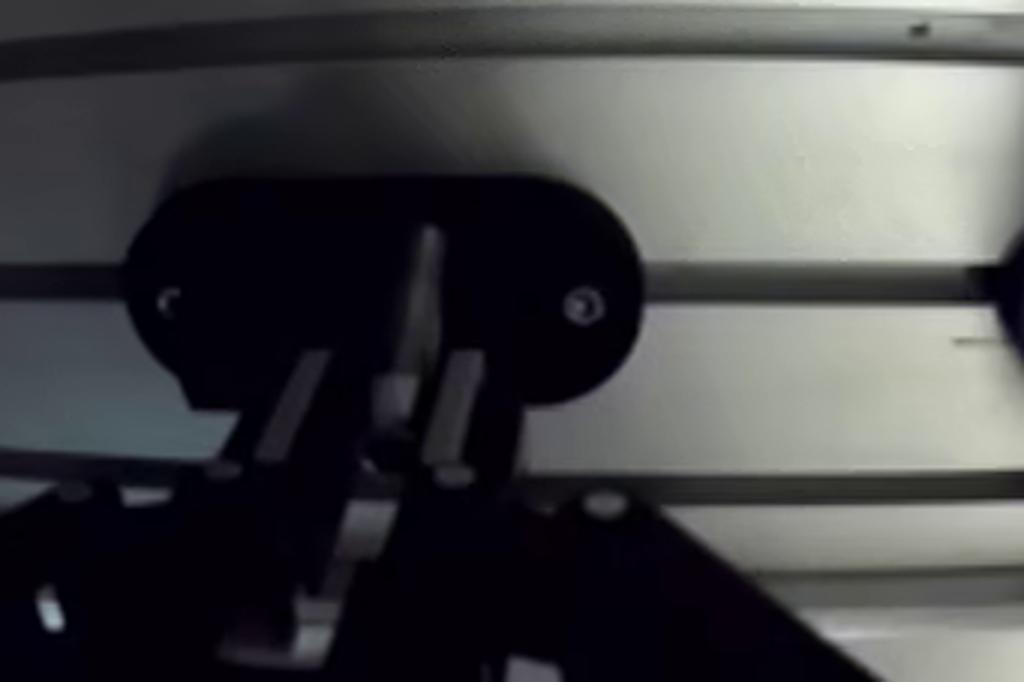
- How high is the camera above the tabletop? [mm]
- approx. 200 mm
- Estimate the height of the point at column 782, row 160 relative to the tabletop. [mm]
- approx. 0 mm
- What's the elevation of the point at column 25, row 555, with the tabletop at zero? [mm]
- approx. 110 mm
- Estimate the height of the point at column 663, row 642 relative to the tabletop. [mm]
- approx. 113 mm
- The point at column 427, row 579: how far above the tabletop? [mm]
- approx. 110 mm
